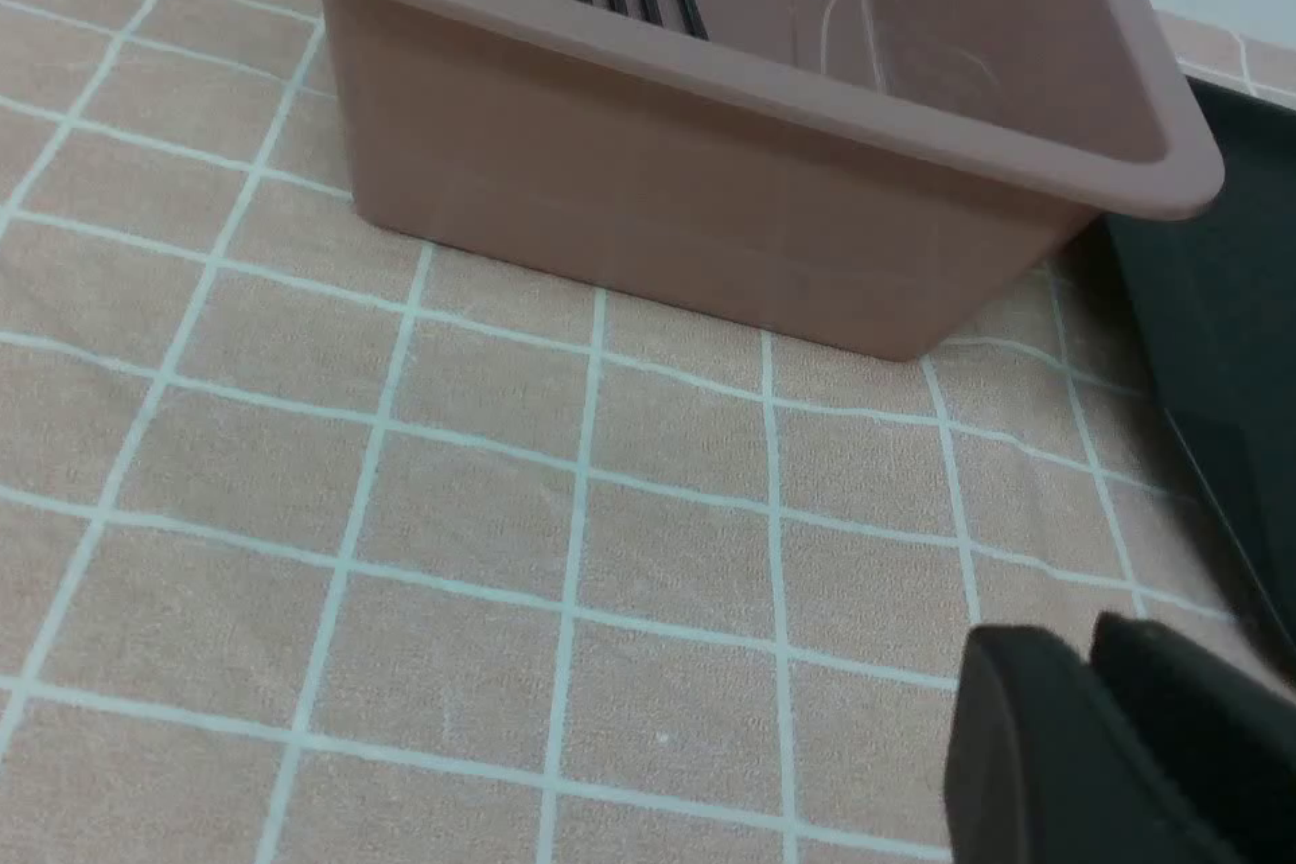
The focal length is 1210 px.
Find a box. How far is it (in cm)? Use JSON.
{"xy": [676, 197], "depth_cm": 29.9}
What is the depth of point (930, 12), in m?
0.451
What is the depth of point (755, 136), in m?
0.277
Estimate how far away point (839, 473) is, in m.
0.316
